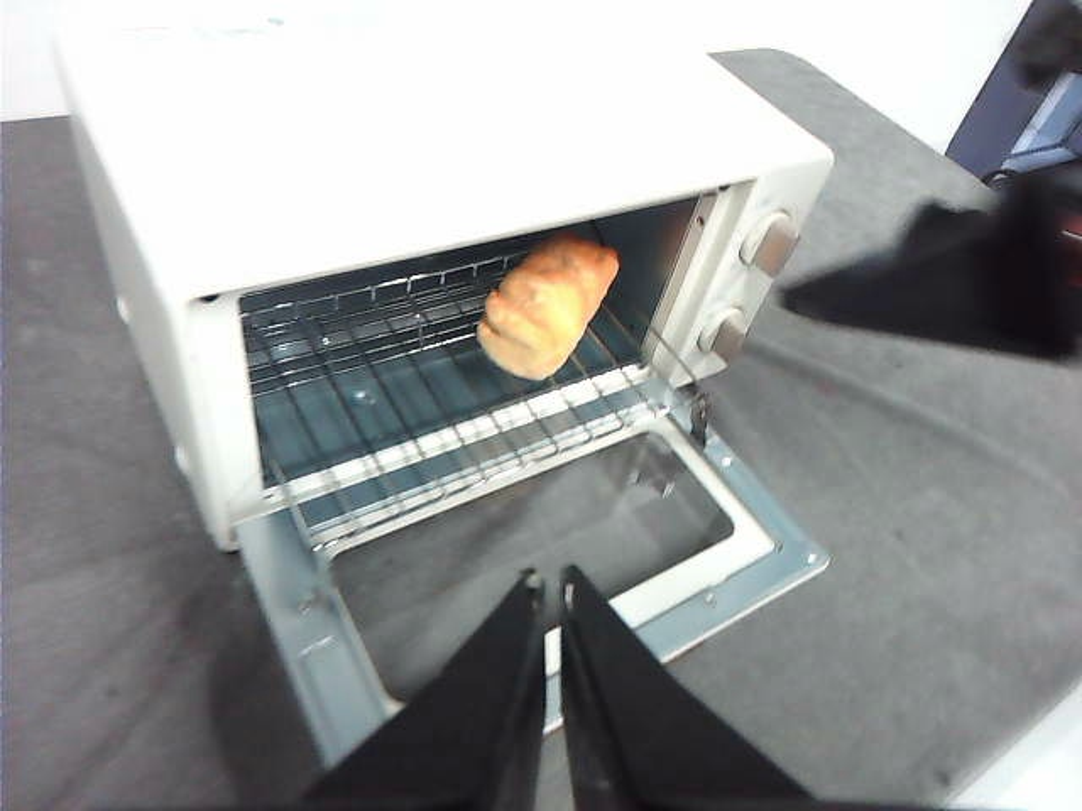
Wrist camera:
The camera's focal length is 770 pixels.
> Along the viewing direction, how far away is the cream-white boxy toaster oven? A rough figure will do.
13 in
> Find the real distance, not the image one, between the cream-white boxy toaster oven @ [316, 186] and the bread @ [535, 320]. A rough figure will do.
6 in
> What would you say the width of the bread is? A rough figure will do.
2 in
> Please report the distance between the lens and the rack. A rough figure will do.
19 in
